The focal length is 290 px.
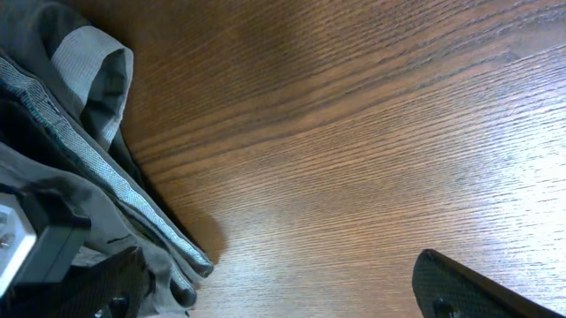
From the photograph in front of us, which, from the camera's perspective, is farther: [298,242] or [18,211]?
[298,242]

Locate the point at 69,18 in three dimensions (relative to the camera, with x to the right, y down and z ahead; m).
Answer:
(-0.133, -0.088, 0.179)

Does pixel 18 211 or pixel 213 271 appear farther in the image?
pixel 213 271

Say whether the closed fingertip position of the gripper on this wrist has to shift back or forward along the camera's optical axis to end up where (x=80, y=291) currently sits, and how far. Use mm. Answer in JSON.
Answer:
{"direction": "back", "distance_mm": 30}

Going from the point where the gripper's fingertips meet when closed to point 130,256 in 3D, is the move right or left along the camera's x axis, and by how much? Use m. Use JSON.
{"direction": "left", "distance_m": 0.045}

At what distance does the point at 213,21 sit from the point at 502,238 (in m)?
0.208

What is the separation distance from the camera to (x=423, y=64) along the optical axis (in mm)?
141

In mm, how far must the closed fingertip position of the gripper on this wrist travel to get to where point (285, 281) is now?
153

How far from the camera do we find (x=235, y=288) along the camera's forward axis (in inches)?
10.06

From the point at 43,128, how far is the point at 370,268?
0.794ft

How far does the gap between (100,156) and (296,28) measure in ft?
0.519

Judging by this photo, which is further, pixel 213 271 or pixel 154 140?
pixel 213 271

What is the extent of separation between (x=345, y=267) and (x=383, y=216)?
5.2cm

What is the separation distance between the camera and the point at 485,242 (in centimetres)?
16.8

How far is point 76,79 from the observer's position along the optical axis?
0.586 ft

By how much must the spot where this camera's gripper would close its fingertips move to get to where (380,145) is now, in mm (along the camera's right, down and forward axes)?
(58, -42, 69)

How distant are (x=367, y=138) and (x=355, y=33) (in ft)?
0.187

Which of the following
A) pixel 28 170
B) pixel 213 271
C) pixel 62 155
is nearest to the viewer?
pixel 28 170

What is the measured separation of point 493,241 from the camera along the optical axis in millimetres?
166

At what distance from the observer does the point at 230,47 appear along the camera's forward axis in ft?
0.550

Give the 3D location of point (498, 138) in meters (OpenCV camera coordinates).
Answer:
(0.110, -0.010, 0.144)

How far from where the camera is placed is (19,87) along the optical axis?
0.177 m

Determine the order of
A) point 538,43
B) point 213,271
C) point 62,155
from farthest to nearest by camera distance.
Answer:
point 213,271
point 62,155
point 538,43

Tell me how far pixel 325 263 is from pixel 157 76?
0.177 metres

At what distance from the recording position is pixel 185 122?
0.654 feet

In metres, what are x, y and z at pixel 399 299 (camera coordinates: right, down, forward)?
(0.085, 0.102, 0.205)

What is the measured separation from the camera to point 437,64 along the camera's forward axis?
139mm
